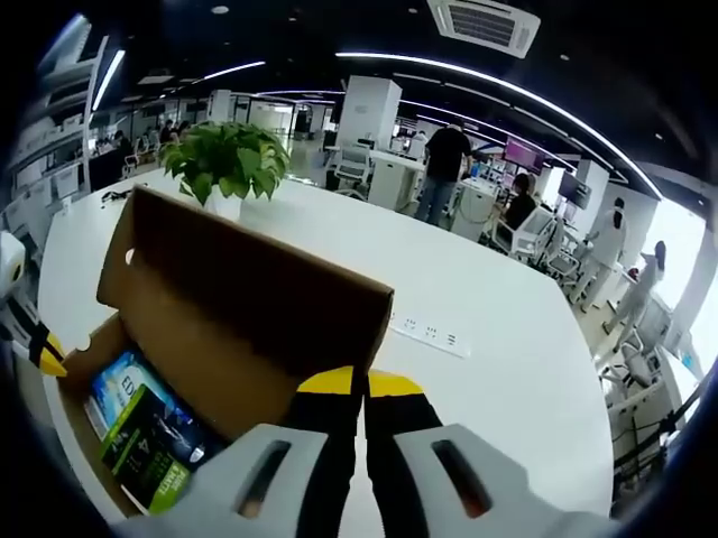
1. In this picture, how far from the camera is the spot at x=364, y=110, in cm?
Approximately 456.0 centimetres.
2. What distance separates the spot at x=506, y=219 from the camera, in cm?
Approximately 213.2 centimetres.
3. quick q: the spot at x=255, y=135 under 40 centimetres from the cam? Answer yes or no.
No.
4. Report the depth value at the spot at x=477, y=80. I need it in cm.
Approximately 295.0 centimetres.
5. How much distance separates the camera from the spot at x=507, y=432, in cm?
Approximately 23.5 centimetres.
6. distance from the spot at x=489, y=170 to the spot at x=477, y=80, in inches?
Approximately 90.9 inches.
